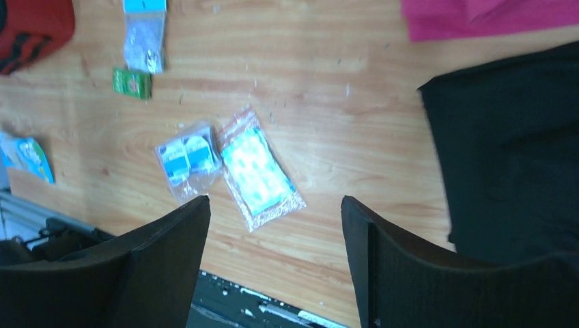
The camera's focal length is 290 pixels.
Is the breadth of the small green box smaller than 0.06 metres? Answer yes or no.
Yes
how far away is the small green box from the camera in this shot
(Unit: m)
0.389
